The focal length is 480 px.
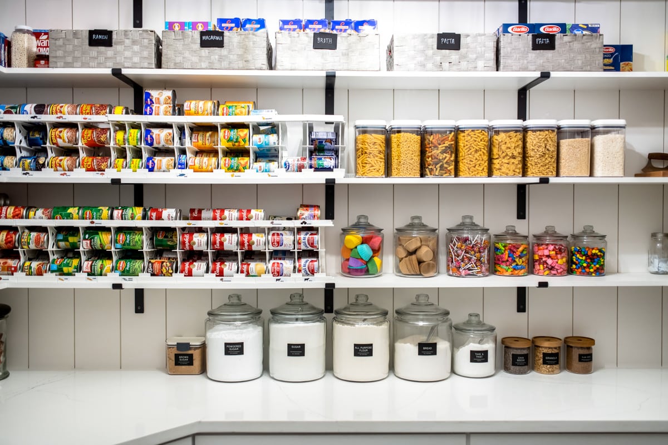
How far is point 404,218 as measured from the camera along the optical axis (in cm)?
225

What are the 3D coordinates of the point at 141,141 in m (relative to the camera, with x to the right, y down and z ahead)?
(-0.79, -0.33, 1.97)

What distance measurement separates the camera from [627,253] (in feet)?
7.44

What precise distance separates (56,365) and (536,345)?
7.19ft

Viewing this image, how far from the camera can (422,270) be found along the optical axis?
2033 mm

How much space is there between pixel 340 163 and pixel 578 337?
1.36 m

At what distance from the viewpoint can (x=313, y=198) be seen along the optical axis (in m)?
2.23

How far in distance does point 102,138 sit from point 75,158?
0.14 metres

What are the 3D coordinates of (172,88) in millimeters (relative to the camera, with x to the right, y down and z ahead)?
(-751, -622, 2230)

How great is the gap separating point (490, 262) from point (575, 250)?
0.36 m

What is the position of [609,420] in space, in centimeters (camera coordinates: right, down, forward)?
(96, 69, 167)

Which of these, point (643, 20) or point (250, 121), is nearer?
point (250, 121)

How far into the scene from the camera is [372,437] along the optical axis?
1671 millimetres

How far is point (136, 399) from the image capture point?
1.84 meters

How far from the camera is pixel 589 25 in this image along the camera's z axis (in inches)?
81.0

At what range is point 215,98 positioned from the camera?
222 centimetres

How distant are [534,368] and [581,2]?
1.72 meters

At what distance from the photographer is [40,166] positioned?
1.96 metres

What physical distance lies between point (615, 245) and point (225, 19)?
2.04 meters
